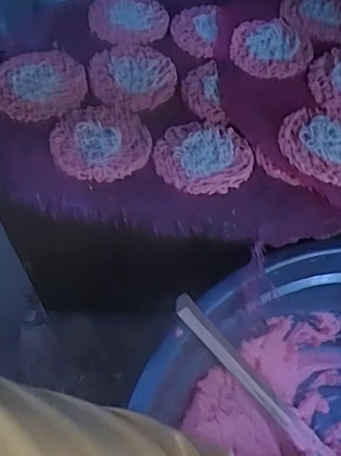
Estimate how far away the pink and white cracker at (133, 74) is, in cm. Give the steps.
Edge pixels: (89, 78), (177, 78)
Physical size ≈ 8.0 cm
Apparent size = 177 - 89 = 88 px
Focal length ≈ 530 px
Depth = focal length · physical size / apparent size = 530 · 8.0 / 88 = 48.2 cm
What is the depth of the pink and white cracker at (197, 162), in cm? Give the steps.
Edge pixels: (152, 158), (254, 158)
Physical size ≈ 8.3 cm
Apparent size = 254 - 152 = 102 px
Depth = focal length · physical size / apparent size = 530 · 8.3 / 102 = 43.1 cm
